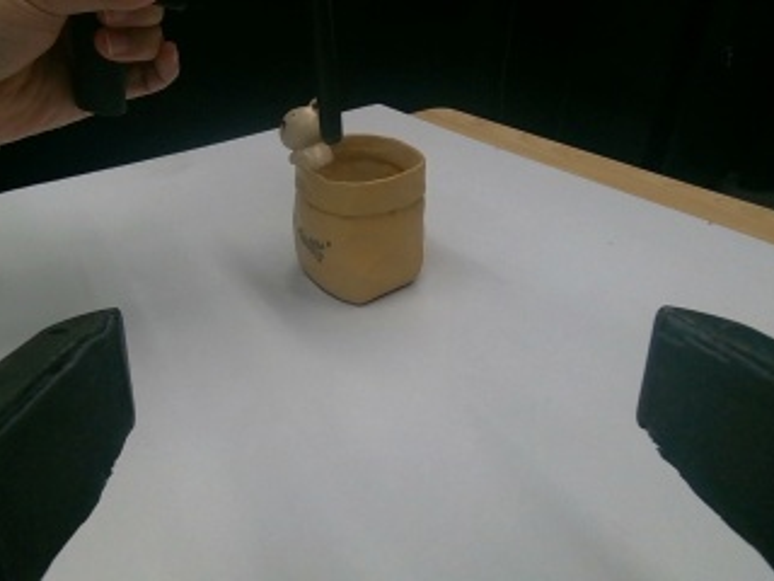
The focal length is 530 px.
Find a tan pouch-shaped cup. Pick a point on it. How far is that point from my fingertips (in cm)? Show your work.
Where the fingertips would meet: at (376, 320), depth ≈ 11.2 cm
Tan pouch-shaped cup: at (359, 206), depth ≈ 27.5 cm
Ahead = object depth - fingertip depth = 27.5 - 11.2 = 16.3 cm
Right of the fingertips ≈ 0.4 cm
Down from the fingertips ≈ -5.0 cm
Straight-line distance = √(ahead² + right² + down²) = √(16.3² + 0.4² + (-5.0)²) = 17.1 cm
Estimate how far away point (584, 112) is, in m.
1.41
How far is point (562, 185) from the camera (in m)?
0.43
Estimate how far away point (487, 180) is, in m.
0.45
